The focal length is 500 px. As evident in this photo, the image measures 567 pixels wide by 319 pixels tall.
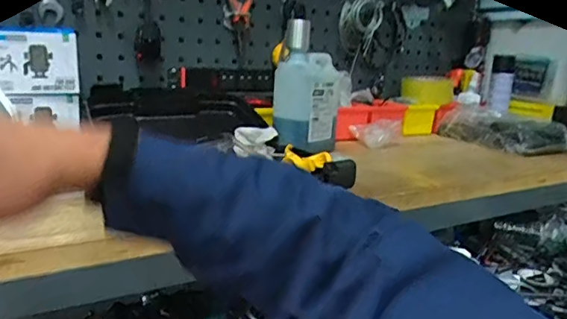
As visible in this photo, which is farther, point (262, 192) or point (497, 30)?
point (497, 30)

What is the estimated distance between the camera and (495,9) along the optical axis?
1205 millimetres

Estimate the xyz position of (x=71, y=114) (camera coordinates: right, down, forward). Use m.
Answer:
(-0.331, -0.070, 0.781)

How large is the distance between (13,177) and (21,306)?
24.0cm

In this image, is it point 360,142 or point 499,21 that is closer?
point 360,142

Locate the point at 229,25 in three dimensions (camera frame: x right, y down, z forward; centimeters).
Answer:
(-10.5, -25.9, 96.6)

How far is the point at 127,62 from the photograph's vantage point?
903 millimetres

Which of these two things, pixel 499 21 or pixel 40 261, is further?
pixel 499 21

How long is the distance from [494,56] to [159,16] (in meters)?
0.826

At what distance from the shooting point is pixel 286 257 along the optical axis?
341 mm

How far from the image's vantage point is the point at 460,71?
4.076 ft

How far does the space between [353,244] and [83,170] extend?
18.4 cm

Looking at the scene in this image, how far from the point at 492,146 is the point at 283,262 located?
0.768 m

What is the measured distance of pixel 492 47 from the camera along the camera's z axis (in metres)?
1.283

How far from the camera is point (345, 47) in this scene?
109.1 centimetres

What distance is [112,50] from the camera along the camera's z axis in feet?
2.891

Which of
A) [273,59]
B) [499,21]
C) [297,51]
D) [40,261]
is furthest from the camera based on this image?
[499,21]

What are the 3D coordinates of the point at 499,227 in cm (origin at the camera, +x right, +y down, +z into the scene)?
(37.9, 12.0, 87.8)

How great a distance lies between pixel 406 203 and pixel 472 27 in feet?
2.193

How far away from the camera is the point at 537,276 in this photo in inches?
30.61

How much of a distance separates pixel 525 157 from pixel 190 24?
26.19 inches

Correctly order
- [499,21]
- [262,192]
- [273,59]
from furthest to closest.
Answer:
[499,21], [273,59], [262,192]

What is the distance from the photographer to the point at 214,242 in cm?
34.4
